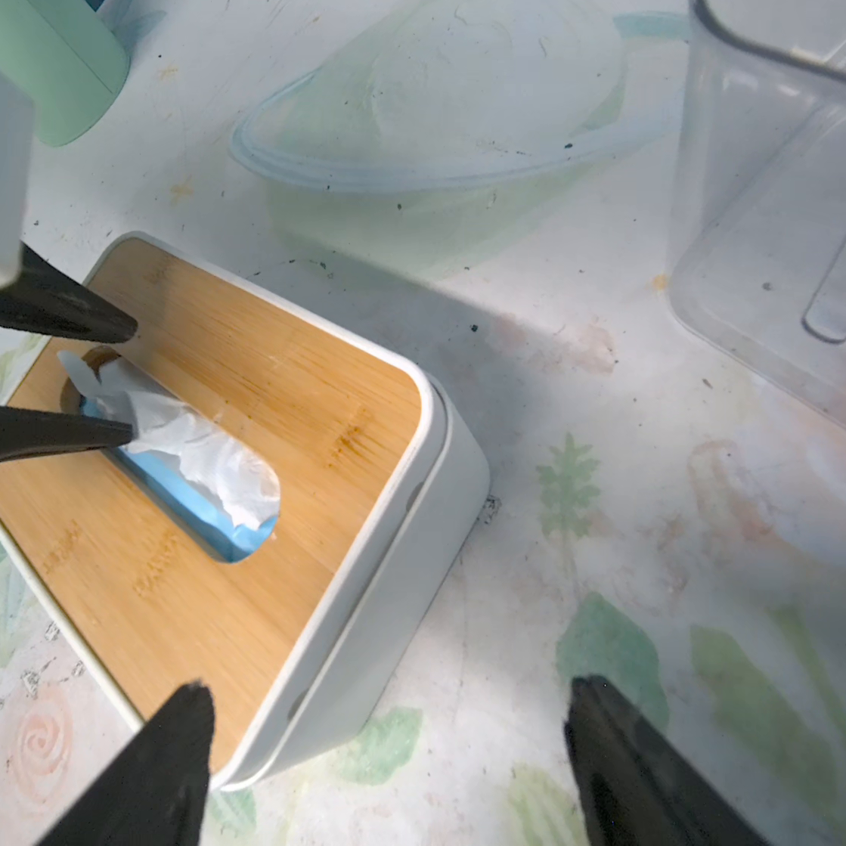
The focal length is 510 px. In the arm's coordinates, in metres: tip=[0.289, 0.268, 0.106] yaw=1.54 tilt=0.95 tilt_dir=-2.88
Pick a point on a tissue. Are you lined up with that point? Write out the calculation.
Tissue: pixel (91, 378)
Where the gripper would land, going straight down: (483, 682)
Offset right in the picture ≈ -0.116 m
Offset up in the picture ≈ 0.090 m
Picture right, in the arm's axes = (cos(yaw), sin(yaw)) = (cos(1.54), sin(1.54)) = (0.031, 1.000)
Picture up, in the arm's axes = (-sin(yaw), cos(yaw)) = (-1.000, 0.031)
Move = offset right × picture right + offset up × picture up = -0.116 × (0.031, 1.000) + 0.090 × (-1.000, 0.031) = (-0.094, -0.113) m
Goal = tip + move = (0.289, 0.268) + (-0.094, -0.113) = (0.195, 0.155) m
Distance to move = √((-0.094)² + (-0.113)²) = 0.147 m
Lined up (within 0.02 m)? 0.147 ≥ 0.02, so no
